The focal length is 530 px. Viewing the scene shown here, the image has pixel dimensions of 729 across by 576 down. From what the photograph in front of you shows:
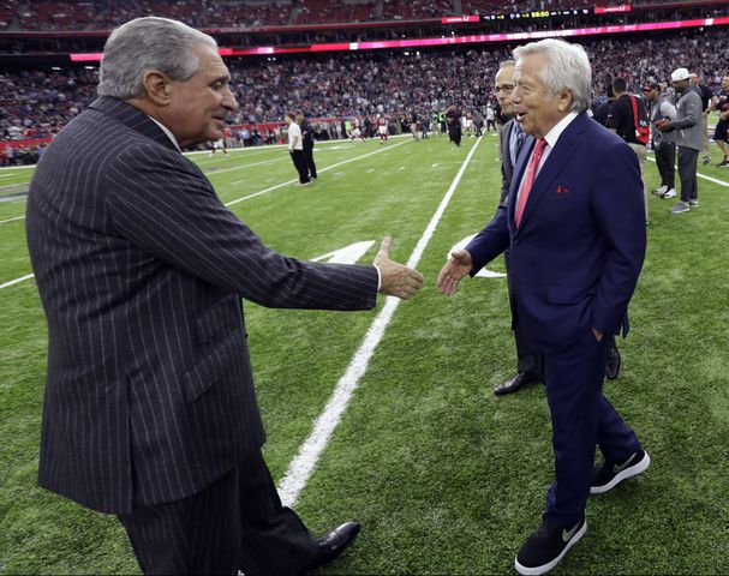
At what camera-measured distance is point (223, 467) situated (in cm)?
164

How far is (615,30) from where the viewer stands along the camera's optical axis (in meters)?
56.7

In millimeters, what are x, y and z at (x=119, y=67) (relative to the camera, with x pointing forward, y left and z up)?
(1442, 669, 602)

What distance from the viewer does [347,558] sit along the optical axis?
255 cm

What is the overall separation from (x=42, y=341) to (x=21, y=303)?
194 cm

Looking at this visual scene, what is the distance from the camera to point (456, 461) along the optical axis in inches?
123

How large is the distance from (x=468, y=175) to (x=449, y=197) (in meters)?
3.53

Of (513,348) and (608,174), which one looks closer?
(608,174)

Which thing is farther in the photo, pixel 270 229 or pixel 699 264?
pixel 270 229

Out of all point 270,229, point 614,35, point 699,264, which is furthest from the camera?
point 614,35

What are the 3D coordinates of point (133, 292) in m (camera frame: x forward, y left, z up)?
(1.41, 0.62, -0.01)

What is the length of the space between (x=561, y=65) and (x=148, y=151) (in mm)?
1522

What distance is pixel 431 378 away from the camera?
4.16 m

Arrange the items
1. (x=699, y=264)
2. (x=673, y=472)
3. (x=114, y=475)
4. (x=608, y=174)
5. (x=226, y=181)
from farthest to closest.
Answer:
(x=226, y=181)
(x=699, y=264)
(x=673, y=472)
(x=608, y=174)
(x=114, y=475)

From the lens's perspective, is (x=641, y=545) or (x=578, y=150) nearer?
(x=578, y=150)

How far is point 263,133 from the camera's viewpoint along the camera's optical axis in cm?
4225

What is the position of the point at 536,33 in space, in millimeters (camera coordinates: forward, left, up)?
(57344, -18655, 27722)

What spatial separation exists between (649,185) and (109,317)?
11506mm

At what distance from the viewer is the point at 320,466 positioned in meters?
3.20

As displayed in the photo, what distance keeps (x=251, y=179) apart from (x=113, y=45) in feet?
58.5

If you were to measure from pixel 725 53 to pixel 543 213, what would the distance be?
66.1 m

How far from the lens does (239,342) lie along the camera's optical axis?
1.67m

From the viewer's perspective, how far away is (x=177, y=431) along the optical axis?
148 cm
